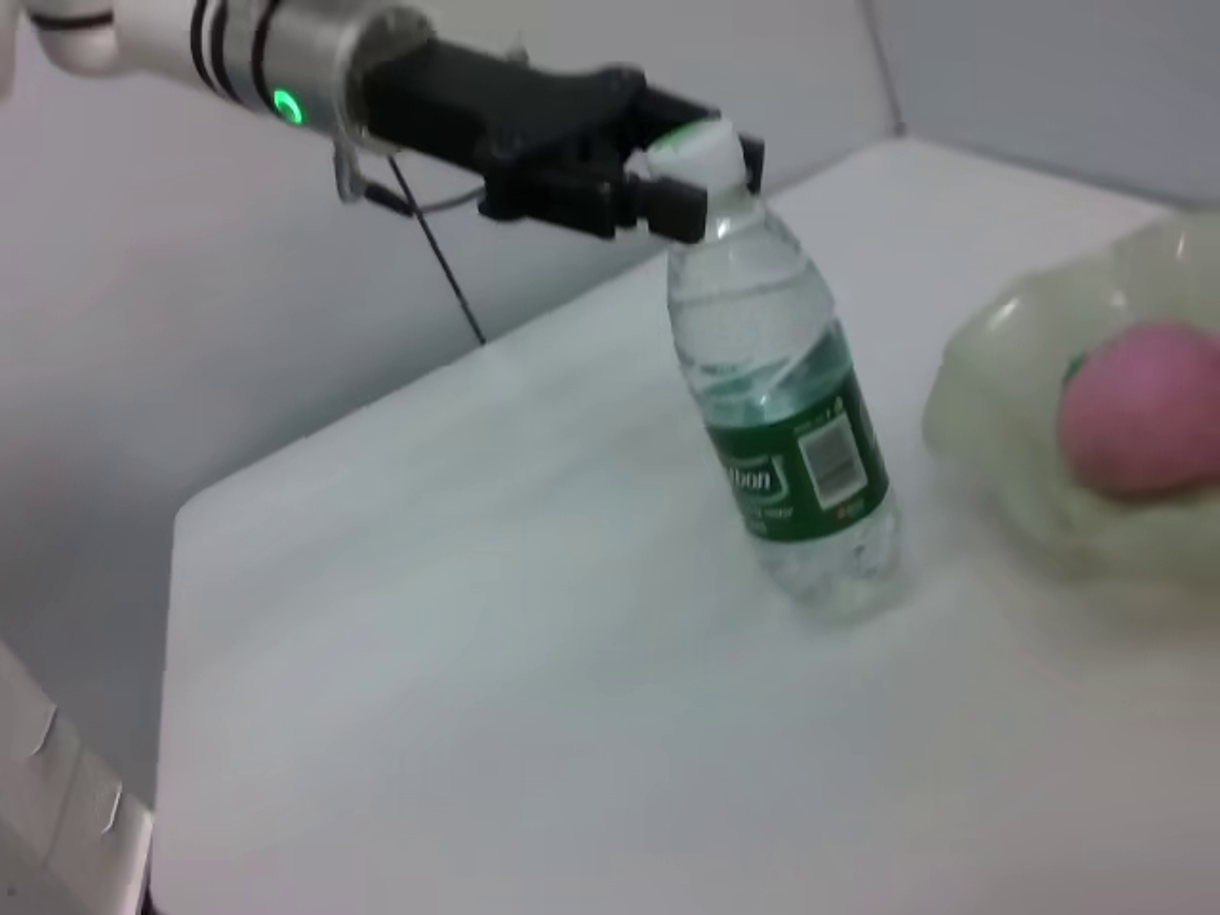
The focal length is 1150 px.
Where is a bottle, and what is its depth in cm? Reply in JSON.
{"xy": [765, 357], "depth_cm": 39.8}
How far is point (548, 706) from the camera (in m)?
0.482
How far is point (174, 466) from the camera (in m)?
0.841
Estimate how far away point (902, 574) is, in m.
0.466
